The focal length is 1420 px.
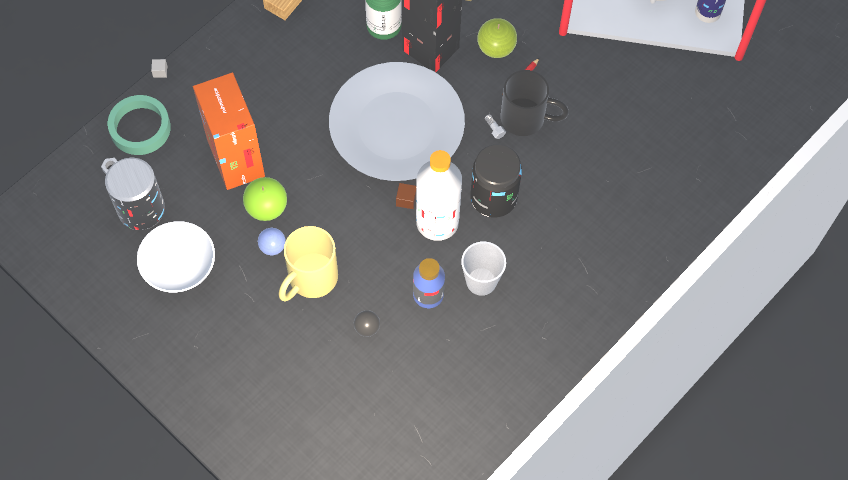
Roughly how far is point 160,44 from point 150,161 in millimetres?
1130

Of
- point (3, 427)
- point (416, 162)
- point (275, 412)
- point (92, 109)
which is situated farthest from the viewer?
point (92, 109)

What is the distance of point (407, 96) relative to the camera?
7.609ft

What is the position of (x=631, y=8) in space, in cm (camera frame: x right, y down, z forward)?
(34.9, -38.9, 238.5)

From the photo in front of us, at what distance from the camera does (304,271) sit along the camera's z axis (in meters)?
2.086

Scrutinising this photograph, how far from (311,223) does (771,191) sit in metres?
0.713

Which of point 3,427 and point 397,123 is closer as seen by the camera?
point 397,123

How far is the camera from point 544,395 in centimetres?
211.3

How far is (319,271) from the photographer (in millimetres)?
2089

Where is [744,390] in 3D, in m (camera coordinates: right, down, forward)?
(0.676, 0.318, 2.993)

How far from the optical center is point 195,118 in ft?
7.555

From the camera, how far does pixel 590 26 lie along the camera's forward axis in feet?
7.775

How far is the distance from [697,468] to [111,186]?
1414 millimetres

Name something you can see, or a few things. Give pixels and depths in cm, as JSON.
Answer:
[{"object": "cube", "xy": [406, 196], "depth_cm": 221.7}, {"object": "plate", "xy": [395, 119], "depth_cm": 230.1}]

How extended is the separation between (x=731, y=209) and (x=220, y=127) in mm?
809

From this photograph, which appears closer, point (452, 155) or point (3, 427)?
point (452, 155)

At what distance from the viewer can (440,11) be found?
86.17 inches

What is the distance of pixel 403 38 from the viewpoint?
7.625 ft
